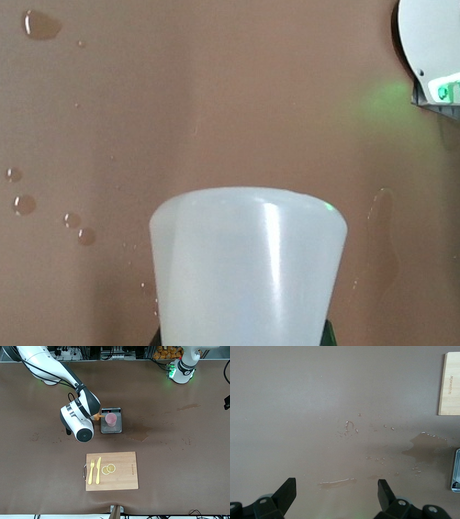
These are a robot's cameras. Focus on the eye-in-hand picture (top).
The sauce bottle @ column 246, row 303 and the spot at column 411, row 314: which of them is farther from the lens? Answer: the spot at column 411, row 314
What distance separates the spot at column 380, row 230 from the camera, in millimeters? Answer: 466 millimeters
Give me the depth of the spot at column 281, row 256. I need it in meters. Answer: 0.125 meters
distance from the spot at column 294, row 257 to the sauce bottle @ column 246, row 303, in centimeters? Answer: 2.0 centimeters
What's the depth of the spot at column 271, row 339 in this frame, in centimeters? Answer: 12.1 centimeters
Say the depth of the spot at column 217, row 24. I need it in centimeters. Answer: 37.0 centimeters
